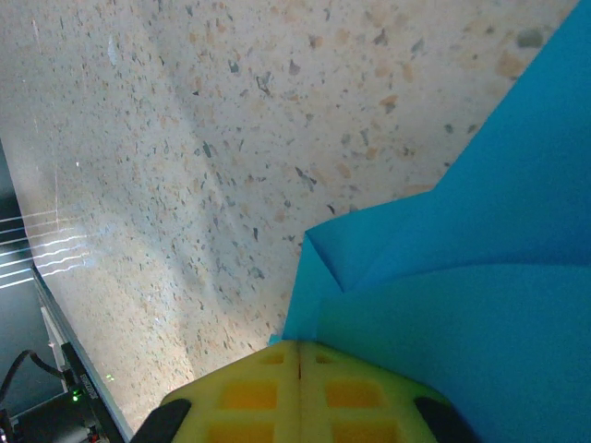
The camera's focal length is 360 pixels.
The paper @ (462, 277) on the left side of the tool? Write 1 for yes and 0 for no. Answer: 0
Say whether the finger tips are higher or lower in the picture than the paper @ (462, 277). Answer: lower
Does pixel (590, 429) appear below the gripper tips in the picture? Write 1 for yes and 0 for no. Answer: 1
